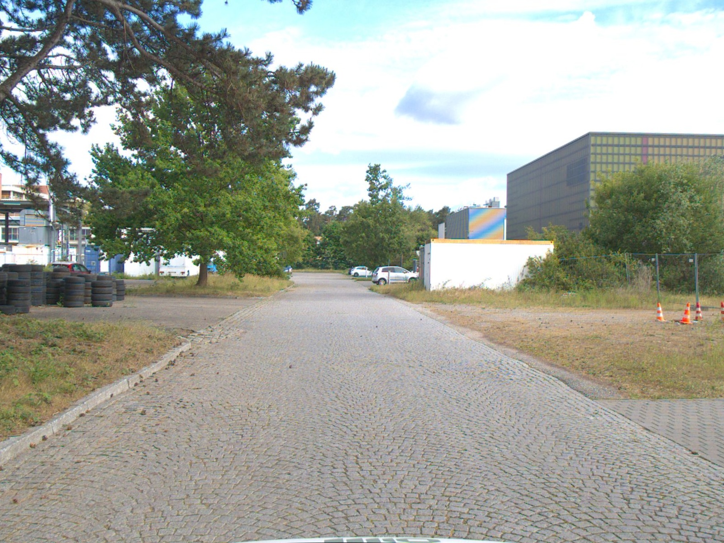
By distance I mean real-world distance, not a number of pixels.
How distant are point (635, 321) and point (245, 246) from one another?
18.7 m

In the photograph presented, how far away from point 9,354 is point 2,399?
2384 mm

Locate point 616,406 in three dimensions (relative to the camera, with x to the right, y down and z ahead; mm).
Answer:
(2925, 1474, 8494)

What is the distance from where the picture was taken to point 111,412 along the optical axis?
25.4 ft

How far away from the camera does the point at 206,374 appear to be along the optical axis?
10.4m

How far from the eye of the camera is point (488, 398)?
8.64 m

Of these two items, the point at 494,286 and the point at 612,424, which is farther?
the point at 494,286

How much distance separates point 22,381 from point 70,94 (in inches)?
467

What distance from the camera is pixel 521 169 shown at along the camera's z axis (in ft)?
223

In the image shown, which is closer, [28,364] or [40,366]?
[40,366]

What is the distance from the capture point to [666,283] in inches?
1432

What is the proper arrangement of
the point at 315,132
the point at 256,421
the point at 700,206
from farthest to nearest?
the point at 700,206 → the point at 315,132 → the point at 256,421

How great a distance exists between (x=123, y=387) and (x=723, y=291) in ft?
105

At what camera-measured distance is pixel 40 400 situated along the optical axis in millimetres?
7508

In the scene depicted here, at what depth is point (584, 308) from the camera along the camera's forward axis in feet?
90.1

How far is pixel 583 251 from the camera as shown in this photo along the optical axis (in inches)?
1411

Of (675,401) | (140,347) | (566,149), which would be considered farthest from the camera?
(566,149)

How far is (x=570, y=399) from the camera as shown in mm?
8761

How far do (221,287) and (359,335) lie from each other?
2242 cm

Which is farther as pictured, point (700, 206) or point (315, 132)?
point (700, 206)

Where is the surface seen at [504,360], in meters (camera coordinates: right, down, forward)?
(2.31, 1.39, 11.95)

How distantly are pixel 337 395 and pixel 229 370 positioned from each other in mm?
2672

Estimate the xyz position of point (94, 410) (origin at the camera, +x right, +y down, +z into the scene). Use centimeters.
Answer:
(-286, 141, 774)
